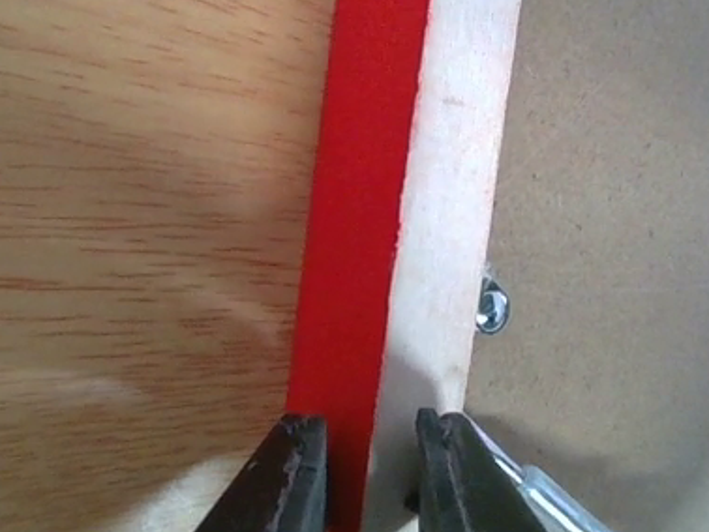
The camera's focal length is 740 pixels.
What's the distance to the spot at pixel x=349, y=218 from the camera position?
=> 3.7 inches.
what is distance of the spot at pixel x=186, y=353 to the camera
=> 3.8 inches.
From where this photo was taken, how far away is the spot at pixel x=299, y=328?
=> 4.1 inches.
